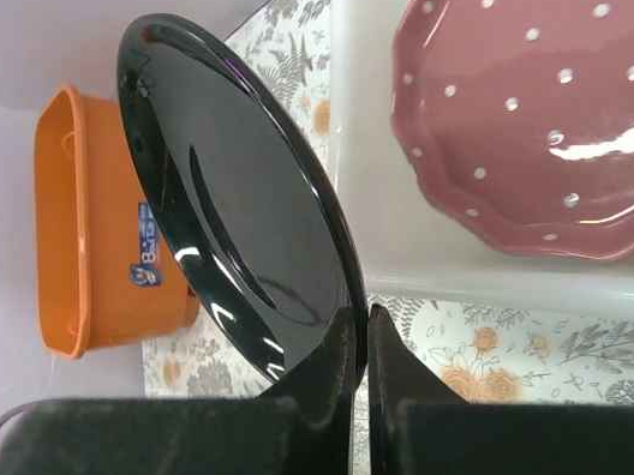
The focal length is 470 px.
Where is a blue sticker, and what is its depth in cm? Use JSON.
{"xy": [145, 274], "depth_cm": 65.9}
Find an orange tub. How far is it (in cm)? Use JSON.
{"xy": [113, 289], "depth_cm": 62.3}
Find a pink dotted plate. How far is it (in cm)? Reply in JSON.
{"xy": [573, 97], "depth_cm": 23.3}
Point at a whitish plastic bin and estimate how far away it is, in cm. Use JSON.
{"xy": [414, 251], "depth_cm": 30.3}
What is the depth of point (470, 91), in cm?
26.4
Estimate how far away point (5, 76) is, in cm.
70.7
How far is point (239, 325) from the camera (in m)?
0.220
